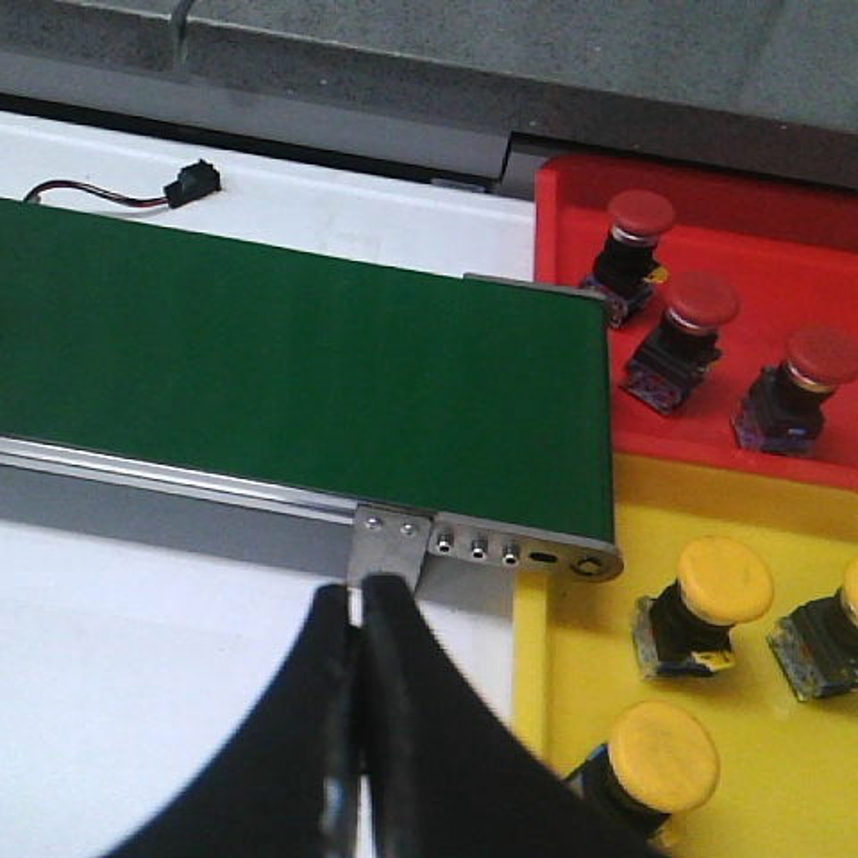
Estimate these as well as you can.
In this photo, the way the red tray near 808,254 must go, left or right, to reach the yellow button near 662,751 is left.
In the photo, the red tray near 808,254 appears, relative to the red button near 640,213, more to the right.
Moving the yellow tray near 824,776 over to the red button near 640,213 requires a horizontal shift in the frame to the left.
